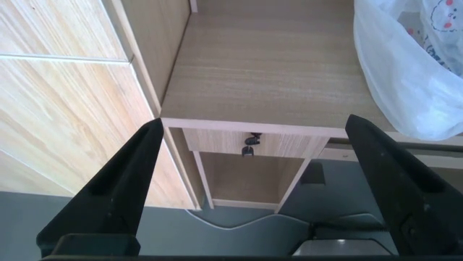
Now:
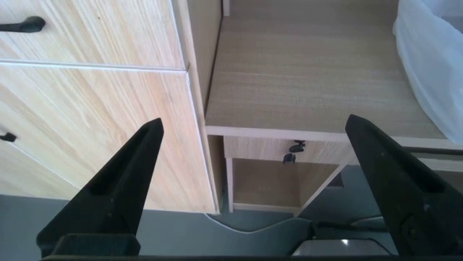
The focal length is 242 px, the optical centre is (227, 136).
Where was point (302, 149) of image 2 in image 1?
[257, 142]
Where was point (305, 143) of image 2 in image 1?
[261, 135]
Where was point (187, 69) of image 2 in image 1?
[130, 61]
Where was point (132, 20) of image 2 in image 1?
[66, 11]
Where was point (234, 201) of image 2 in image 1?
[213, 197]
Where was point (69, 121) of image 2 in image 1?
[30, 113]
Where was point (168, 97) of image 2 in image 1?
[119, 89]
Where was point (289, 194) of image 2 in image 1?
[268, 191]
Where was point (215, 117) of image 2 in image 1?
[169, 109]
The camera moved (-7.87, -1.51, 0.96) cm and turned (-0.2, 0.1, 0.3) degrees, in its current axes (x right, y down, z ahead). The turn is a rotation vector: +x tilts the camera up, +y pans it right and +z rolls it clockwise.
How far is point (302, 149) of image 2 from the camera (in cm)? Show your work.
Same point in image 1: (257, 142)
Lens distortion: small
Corrected for the turn = (257, 142) rotated by (0.2, -0.1, -0.3) degrees = (257, 141)
Parallax in x = 257 − 302 = -45 px
Pixels from centre = 257 − 227 = 30 px
Depth = (focal length × move right − pixels from centre × move ahead) / parallax = (242 × (-7.87) − 30 × 0.96) / (-45) = (-1904.54 − 28.8) / (-45) = -1933.34 / (-45) = 43.0 cm
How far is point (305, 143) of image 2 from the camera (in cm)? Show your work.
Same point in image 1: (261, 135)
Lens distortion: small
Corrected for the turn = (261, 135) rotated by (0.2, -0.1, -0.3) degrees = (261, 134)
Parallax in x = 261 − 305 = -44 px
Pixels from centre = 261 − 227 = 34 px
Depth = (focal length × move right − pixels from centre × move ahead) / parallax = (242 × (-7.87) − 34 × 0.96) / (-44) = (-1904.54 − 32.64) / (-44) = -1937.18 / (-44) = 44.0 cm
